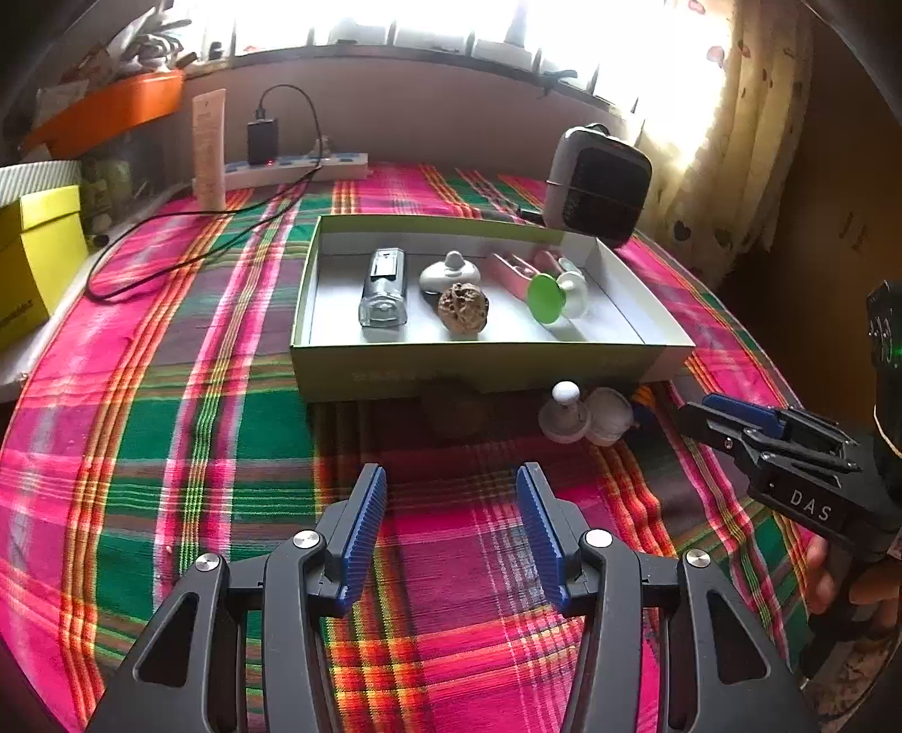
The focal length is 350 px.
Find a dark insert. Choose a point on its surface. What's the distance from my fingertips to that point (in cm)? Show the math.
Where the fingertips would meet: pixel (449, 473), depth ≈ 13.1 cm
Dark insert: pixel (385, 291), depth ≈ 18.5 cm
Forward = object depth - fingertip depth = 18.5 - 13.1 = 5.4 cm
Right of the fingertips ≈ -3.6 cm
Down from the fingertips ≈ -8.5 cm
Straight-line distance = √(forward² + right² + down²) = √(5.4² + (-3.6)² + (-8.5)²) = 10.7 cm
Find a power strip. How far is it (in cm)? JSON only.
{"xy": [293, 169], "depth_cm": 35.6}
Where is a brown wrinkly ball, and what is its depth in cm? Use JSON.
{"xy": [464, 309], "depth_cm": 18.5}
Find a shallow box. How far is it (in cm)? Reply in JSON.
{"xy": [480, 367], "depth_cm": 15.8}
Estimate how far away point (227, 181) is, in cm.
33.5
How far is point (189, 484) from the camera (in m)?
0.115
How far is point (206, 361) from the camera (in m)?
0.160
